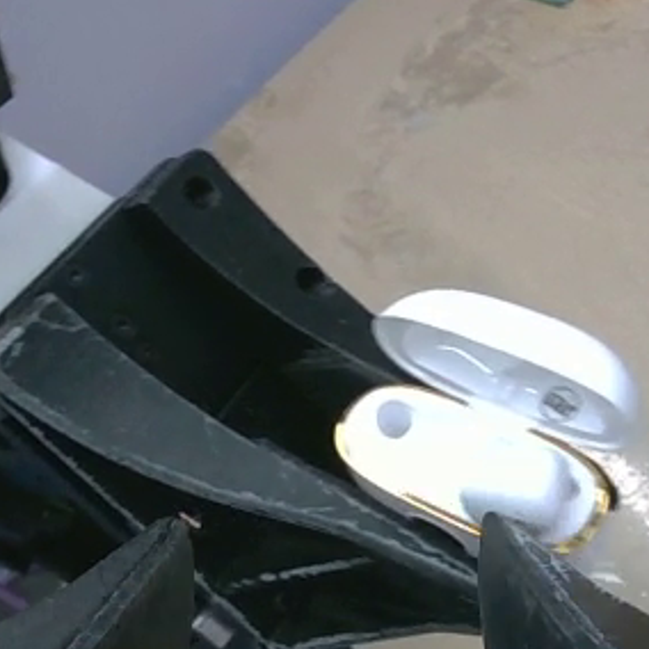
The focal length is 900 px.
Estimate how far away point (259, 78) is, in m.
0.751
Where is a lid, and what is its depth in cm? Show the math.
Pixel: (487, 350)
Edge pixels: (385, 310), (636, 409)
Apparent size = √((636 - 385)² + (409 - 310)²) = 270 px
True size ≈ 4.9 cm
Depth = focal length × true size / apparent size = 900 × 4.9 / 270 = 16.3 cm
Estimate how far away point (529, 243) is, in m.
0.538
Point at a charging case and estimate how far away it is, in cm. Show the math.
Pixel: (522, 391)
Edge pixels: (450, 536), (531, 311)
Apparent size = √((531 - 450)² + (536 - 311)²) = 239 px
True size ≈ 4.3 cm
Depth = focal length × true size / apparent size = 900 × 4.3 / 239 = 16.2 cm
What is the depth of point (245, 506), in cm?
17.8
